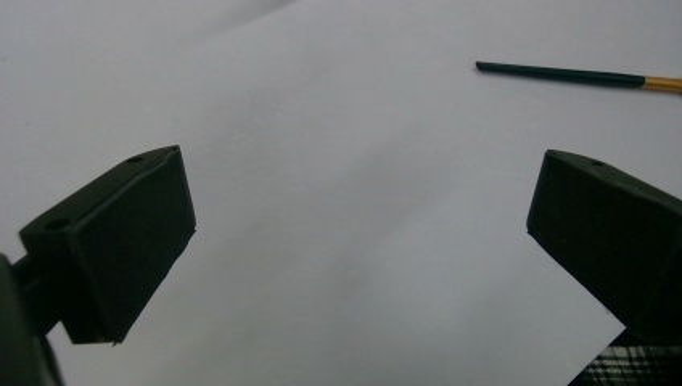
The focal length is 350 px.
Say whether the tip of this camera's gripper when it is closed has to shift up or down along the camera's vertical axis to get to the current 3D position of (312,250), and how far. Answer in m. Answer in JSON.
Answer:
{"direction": "down", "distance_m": 0.033}

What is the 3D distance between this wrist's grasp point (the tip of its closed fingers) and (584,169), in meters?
0.058

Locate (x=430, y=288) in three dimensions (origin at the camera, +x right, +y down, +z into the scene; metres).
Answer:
(0.044, 0.047, 0.173)

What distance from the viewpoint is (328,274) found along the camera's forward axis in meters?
0.173

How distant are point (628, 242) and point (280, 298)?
0.450ft

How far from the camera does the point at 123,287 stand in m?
0.066

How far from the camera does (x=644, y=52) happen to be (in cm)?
24.4

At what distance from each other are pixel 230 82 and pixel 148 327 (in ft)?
0.457

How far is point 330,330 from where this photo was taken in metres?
0.163

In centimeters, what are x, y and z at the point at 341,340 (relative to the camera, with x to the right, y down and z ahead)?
(0.0, 6.8, 16.2)

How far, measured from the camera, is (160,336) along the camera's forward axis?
157 mm

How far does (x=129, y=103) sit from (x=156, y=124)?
2.2cm

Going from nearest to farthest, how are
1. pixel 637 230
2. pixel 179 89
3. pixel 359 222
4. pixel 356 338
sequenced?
pixel 637 230
pixel 356 338
pixel 359 222
pixel 179 89

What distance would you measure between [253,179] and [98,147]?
0.086m

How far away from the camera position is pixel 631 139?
216 mm

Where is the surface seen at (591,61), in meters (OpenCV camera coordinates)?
(0.171, -0.090, 0.237)

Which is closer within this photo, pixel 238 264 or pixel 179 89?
pixel 238 264

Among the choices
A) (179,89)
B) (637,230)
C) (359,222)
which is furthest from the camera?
(179,89)

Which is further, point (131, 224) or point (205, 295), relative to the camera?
point (205, 295)

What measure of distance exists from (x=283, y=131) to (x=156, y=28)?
112 millimetres

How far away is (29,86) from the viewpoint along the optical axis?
0.199 meters

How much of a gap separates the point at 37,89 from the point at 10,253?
0.315ft

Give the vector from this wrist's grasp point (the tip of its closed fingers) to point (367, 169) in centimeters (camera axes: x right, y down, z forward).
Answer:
(1.0, -0.8, 8.7)

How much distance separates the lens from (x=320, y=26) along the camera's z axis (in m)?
0.231

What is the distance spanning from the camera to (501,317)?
0.170m

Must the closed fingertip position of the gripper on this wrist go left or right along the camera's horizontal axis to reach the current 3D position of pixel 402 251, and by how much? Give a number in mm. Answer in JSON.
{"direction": "right", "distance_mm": 27}

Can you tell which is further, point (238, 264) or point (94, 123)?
point (94, 123)
